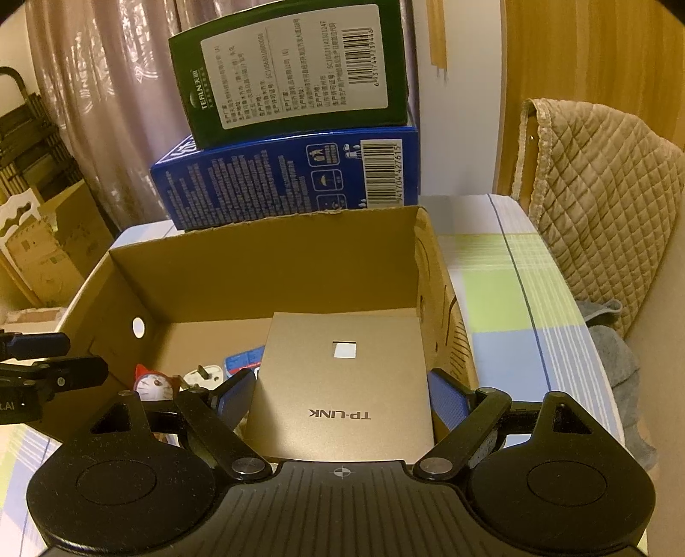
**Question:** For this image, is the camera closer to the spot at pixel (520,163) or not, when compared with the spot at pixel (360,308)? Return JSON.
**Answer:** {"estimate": false}

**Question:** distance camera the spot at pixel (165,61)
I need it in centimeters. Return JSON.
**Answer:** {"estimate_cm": 93.2}

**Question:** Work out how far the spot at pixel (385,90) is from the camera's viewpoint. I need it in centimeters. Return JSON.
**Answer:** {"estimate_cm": 21.9}

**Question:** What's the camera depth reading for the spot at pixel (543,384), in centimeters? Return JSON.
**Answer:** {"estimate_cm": 26.0}

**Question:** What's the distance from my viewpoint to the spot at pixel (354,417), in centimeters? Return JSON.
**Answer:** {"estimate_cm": 12.7}

